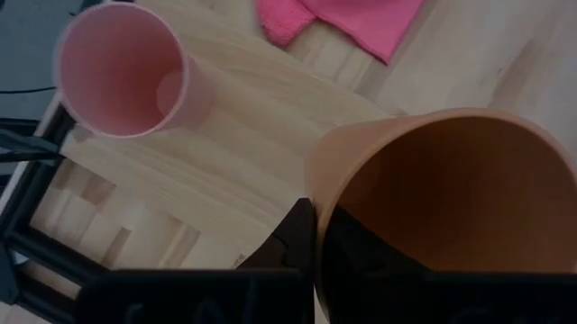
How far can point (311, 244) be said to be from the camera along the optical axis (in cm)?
7.0

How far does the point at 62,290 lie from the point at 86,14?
0.33 m

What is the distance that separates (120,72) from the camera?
218 millimetres

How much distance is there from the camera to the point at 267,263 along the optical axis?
0.06 metres

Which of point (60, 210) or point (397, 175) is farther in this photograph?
point (60, 210)

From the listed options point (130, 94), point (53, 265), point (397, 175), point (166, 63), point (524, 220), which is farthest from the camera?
point (53, 265)

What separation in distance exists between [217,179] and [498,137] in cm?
24.0

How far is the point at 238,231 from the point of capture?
0.29 meters

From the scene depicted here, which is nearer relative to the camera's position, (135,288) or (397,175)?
(135,288)

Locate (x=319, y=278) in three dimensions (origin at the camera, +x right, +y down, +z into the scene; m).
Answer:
(0.008, 0.033, 0.083)

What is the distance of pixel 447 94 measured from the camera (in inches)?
12.86

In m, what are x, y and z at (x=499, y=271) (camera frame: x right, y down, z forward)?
(0.077, 0.040, 0.107)

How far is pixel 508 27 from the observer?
321mm

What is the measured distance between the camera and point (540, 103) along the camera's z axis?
0.33m

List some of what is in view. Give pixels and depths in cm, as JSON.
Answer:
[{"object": "small pale pink cup", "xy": [122, 82], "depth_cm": 22.3}]

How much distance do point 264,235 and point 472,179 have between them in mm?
209

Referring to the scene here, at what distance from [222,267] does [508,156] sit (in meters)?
0.31

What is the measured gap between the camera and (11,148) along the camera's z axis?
0.963ft
